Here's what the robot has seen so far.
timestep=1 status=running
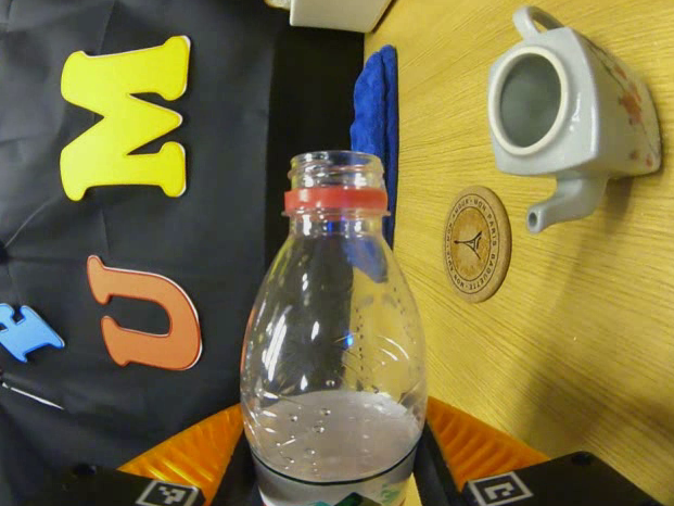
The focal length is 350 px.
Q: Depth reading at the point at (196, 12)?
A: Roughly 17.7 in.
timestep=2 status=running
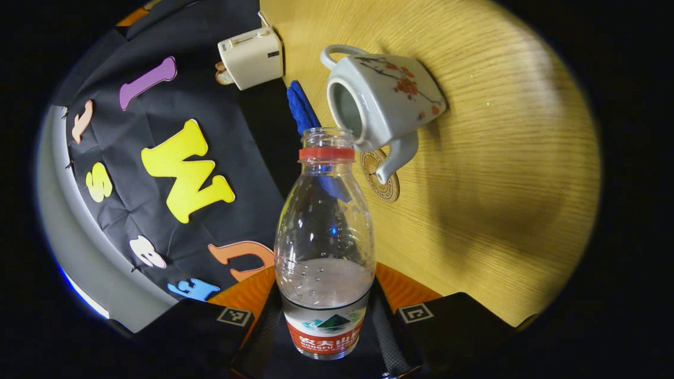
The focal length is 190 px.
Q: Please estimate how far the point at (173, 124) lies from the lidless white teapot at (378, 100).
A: Roughly 28.1 in.
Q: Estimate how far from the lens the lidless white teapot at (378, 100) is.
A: Roughly 3.1 in.
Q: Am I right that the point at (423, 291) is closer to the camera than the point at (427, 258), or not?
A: Yes.
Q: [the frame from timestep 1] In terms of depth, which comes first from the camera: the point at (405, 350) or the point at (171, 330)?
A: The point at (405, 350).
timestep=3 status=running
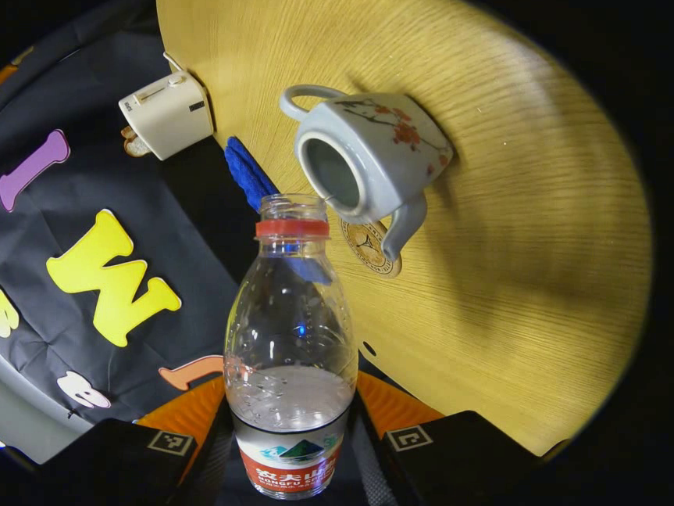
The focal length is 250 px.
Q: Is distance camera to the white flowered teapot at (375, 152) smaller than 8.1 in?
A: Yes.
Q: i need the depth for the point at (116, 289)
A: Roughly 17.3 in.
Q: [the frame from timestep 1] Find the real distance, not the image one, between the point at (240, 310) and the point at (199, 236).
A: Roughly 7.2 in.
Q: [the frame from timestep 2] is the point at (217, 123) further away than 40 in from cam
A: No.
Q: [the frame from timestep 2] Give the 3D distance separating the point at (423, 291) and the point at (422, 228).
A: Roughly 5.7 in.
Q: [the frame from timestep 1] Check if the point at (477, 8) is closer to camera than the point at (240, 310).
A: Yes.
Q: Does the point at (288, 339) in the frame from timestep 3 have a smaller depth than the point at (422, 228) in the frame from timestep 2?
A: Yes.
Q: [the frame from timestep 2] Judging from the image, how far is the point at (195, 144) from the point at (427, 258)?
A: Roughly 27.9 in.
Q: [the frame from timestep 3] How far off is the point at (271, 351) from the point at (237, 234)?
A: Roughly 21.0 in.
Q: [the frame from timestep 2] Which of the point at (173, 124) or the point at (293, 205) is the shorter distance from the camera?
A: The point at (293, 205).
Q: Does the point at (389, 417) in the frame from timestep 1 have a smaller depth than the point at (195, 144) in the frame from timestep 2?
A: Yes.
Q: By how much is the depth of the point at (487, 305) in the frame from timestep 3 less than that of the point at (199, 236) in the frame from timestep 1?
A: 17.1 in.
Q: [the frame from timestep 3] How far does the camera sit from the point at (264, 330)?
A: Roughly 2.9 in.
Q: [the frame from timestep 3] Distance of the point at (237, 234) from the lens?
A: Roughly 21.8 in.
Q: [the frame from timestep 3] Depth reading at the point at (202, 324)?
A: Roughly 21.6 in.
